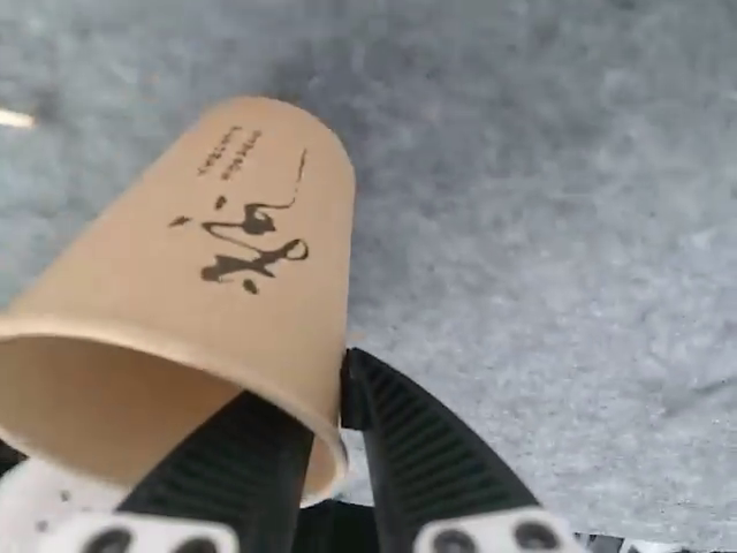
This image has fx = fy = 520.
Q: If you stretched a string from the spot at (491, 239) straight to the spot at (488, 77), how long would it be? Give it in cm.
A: approximately 5.4 centimetres
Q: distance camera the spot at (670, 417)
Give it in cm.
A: approximately 21.7 centimetres
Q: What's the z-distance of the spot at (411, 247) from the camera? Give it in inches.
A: approximately 7.4 inches
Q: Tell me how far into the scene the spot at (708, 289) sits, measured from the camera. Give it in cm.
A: approximately 18.5 centimetres
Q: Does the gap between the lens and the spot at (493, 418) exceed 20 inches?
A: no
